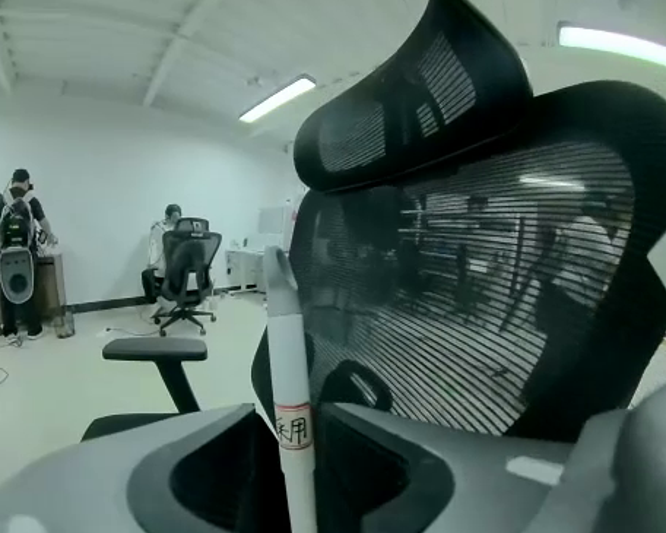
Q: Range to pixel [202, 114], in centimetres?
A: Estimated at 261.5 centimetres.
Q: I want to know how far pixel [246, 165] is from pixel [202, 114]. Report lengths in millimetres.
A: roughly 1059 millimetres
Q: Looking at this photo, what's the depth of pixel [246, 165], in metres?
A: Maybe 3.364 metres.
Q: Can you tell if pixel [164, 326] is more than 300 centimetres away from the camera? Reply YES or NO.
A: NO
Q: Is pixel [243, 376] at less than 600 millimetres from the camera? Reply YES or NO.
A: NO
